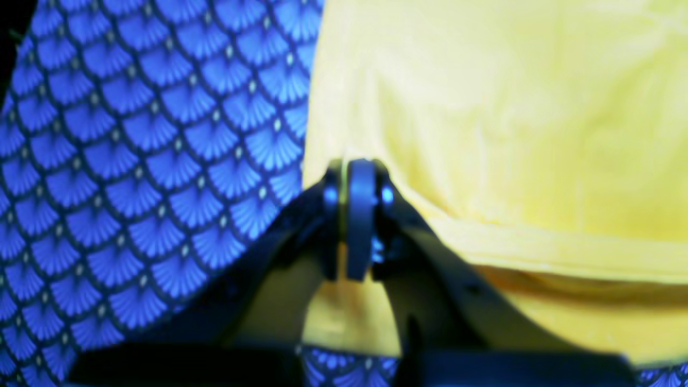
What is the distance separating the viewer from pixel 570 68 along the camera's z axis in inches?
6.52

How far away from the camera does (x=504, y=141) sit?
6.40 inches

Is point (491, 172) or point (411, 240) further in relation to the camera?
point (491, 172)

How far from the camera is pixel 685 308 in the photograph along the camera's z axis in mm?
145

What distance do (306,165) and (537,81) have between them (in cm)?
14.0

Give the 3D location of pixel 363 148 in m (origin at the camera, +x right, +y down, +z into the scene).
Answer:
(0.008, -0.027, 0.165)

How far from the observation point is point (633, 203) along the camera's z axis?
155 mm

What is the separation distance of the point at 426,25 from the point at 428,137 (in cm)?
6.8

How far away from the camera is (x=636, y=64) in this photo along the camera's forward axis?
0.164 metres

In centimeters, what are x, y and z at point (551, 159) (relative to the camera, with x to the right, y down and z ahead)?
(11.2, -2.0, 16.0)

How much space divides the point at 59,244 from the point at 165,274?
0.070 m

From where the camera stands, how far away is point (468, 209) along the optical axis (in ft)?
0.523

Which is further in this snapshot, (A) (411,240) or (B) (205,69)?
(B) (205,69)

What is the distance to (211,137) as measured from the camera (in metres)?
0.171

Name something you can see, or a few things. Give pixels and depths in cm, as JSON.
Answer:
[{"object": "T-shirt", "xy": [510, 135], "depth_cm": 16.3}]

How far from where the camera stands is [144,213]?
16.9 centimetres

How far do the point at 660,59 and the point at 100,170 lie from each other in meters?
0.335
